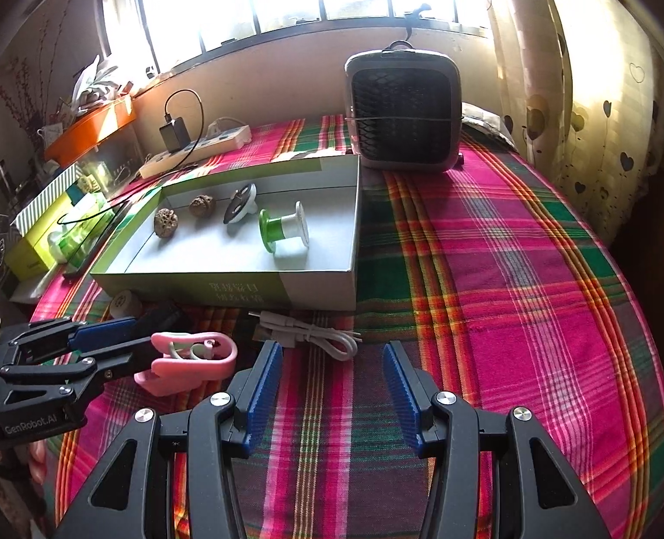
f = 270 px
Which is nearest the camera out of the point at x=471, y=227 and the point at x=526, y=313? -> the point at x=526, y=313
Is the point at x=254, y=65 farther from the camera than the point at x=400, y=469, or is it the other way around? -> the point at x=254, y=65
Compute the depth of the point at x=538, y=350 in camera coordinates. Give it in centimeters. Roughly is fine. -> 12 cm
